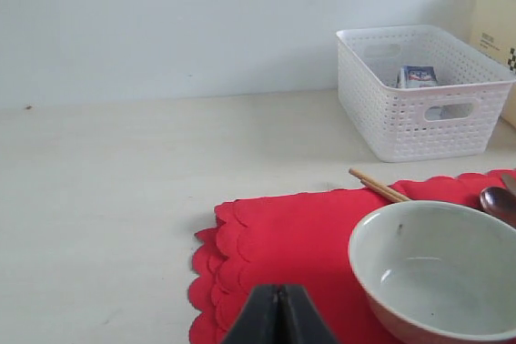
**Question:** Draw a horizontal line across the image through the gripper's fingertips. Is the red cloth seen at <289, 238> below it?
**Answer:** No.

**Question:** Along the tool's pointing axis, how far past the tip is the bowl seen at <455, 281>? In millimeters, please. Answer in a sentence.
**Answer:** Measured along the approach axis, the fingertips are short of the bowl seen at <455, 281> by 202 mm.

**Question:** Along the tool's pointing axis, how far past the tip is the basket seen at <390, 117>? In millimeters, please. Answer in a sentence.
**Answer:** Measured along the approach axis, the fingertips are short of the basket seen at <390, 117> by 366 mm.

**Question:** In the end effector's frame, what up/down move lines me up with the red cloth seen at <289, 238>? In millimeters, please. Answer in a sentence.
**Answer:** The up/down offset of the red cloth seen at <289, 238> from the tool axis, in the tool frame, is 98 mm down.

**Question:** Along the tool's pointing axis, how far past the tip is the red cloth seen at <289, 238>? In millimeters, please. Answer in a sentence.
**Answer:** Measured along the approach axis, the fingertips are short of the red cloth seen at <289, 238> by 252 mm.

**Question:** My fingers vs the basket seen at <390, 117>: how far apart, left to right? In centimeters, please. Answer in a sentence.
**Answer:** I need to move sideways to line up with the basket seen at <390, 117>, and the move is 11.7 cm right.

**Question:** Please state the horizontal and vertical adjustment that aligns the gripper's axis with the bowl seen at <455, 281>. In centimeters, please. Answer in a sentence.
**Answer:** To line the gripper up with the bowl seen at <455, 281> in its own frame, it should move 13.6 cm right and 11.0 cm down.

